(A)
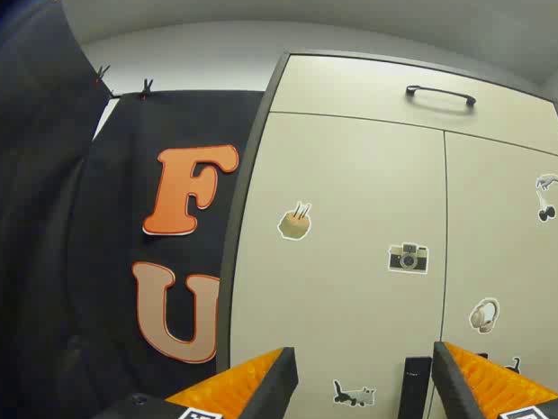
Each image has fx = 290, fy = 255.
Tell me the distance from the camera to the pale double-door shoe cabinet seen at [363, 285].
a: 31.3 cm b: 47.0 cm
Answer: a
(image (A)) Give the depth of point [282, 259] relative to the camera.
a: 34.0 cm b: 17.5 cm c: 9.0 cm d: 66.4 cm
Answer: a
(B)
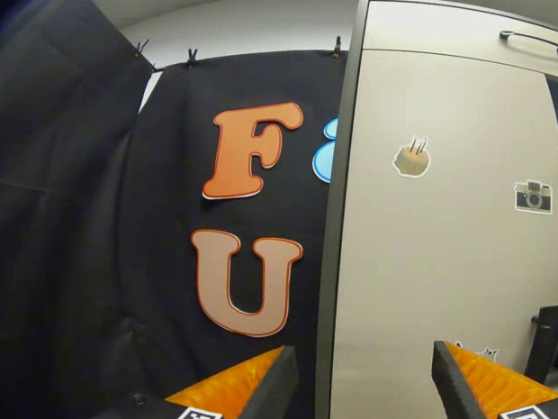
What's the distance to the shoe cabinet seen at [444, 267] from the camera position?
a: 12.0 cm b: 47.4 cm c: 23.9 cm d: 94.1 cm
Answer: c
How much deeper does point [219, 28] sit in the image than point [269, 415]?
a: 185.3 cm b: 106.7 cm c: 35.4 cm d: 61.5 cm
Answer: b
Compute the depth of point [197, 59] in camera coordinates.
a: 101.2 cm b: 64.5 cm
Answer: a
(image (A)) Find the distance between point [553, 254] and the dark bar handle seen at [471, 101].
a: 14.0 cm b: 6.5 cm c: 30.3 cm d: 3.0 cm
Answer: c
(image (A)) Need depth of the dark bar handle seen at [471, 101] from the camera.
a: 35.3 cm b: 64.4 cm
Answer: a
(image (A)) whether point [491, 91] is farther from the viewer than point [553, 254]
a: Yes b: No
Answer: a
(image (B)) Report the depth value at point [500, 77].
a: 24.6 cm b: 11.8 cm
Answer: a
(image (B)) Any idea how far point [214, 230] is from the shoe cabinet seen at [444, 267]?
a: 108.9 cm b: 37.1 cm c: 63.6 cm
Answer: c
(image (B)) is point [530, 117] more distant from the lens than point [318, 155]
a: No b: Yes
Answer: a
